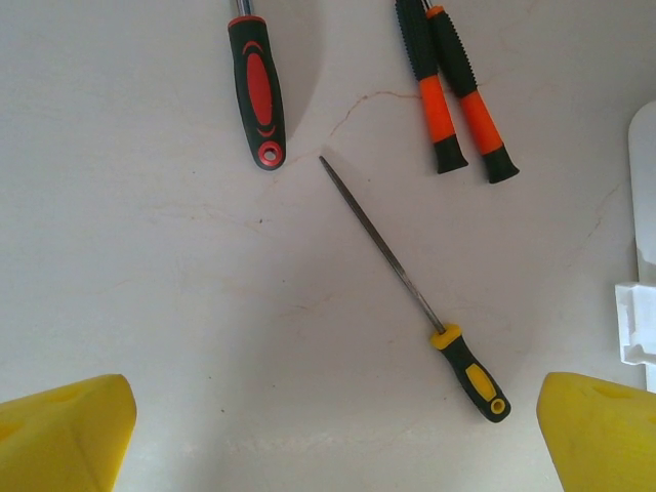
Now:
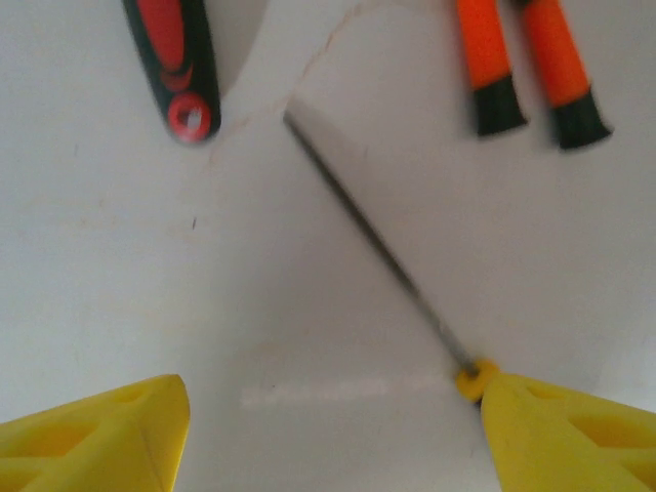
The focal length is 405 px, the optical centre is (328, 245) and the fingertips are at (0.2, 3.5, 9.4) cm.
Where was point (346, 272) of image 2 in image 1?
[356, 257]
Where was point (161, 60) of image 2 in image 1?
[259, 121]
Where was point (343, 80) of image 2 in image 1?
[356, 137]
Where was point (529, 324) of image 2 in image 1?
[479, 300]
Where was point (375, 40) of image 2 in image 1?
[375, 114]
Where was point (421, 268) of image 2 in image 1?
[405, 256]
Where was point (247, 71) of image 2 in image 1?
[299, 129]
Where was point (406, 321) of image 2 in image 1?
[396, 293]
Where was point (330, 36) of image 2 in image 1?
[349, 111]
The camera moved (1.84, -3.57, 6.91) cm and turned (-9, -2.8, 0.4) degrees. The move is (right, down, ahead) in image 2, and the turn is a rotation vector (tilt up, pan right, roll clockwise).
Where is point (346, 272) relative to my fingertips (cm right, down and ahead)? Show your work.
Same point in image 1: (356, 257)
Lens distortion: small
Corrected for the turn = (356, 257) rotated by (9, 2.8, -0.4) degrees = (376, 193)
Disparity in y = 193 - 272 = -79 px
Pixels from centre = 193 - 245 = -52 px
Depth = (focal length * move down - pixels from centre * move ahead) / disparity = (405 * (-3.57) - (-52) * 6.91) / (-79) = (-1445.85 - (-359.32)) / (-79) = -1086.53 / (-79) = 13.8 cm
Right of the camera = (x - centre x) * depth / focal length = (346 - 328) * 13.8 / 405 = 0.6 cm
Down from the camera = (y - centre y) * depth / focal length = (272 - 245) * 13.8 / 405 = 0.9 cm
From the fingertips = (right, down, depth) - fingertips = (0.6, 0.9, 13.8) - (0.2, 3.5, 9.4) = (0.4, -2.6, 4.4) cm
Is that point where the fingertips would close? no
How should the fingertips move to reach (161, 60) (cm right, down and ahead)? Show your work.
Same point in image 1: (259, 121)
Lens distortion: small
Corrected for the turn = (259, 121) rotated by (9, 2.8, -0.4) degrees = (274, 49)
Disparity in x = 274 - 161 = 113 px
Pixels from centre = 274 - 328 = -54 px
Depth = (focal length * move right - pixels from centre * move ahead) / disparity = (405 * 1.84 - (-54) * 6.91) / 113 = (745.2 - (-373.14)) / 113 = 1118.34 / 113 = 9.9 cm
Right of the camera = (x - centre x) * depth / focal length = (161 - 328) * 9.9 / 405 = -4.1 cm
Down from the camera = (y - centre y) * depth / focal length = (60 - 245) * 9.9 / 405 = -4.5 cm
From the fingertips = (right, down, depth) - fingertips = (-4.1, -4.5, 9.9) - (0.2, 3.5, 9.4) = (-4.3, -8.0, 0.5) cm
Is that point where the fingertips would close? no
